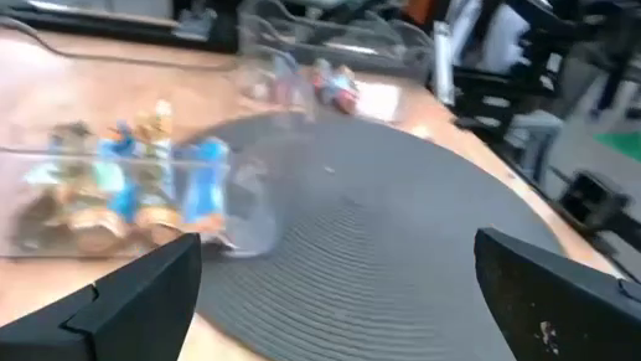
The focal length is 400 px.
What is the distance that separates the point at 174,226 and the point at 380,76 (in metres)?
0.560

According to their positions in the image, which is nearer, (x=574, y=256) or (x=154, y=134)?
(x=154, y=134)

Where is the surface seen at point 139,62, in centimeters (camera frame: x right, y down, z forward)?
(-26.4, -17.2, 56.7)

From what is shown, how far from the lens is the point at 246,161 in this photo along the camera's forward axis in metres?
0.396

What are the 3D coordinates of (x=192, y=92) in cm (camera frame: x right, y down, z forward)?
(-16.7, -11.5, 51.5)

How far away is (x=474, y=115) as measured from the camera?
824mm

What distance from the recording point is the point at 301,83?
0.582m

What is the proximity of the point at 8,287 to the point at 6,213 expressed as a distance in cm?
7.2

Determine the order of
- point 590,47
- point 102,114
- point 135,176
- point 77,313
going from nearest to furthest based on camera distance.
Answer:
1. point 77,313
2. point 135,176
3. point 102,114
4. point 590,47

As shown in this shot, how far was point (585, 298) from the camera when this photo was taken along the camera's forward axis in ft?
0.237

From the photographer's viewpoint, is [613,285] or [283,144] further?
[283,144]

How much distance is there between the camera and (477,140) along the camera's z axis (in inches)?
22.27

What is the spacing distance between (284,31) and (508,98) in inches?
18.44

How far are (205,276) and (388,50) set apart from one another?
0.599 metres

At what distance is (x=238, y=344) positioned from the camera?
0.770 ft

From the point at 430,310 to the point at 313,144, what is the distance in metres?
0.230

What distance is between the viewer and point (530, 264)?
0.284 feet

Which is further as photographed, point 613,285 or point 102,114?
point 102,114

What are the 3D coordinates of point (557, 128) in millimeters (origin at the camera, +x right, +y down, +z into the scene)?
(728, -161, 1266)

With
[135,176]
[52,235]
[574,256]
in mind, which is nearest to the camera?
[52,235]

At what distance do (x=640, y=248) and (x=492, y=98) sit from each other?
1.587 ft

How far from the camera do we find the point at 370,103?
0.607 meters

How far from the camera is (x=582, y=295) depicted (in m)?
0.073
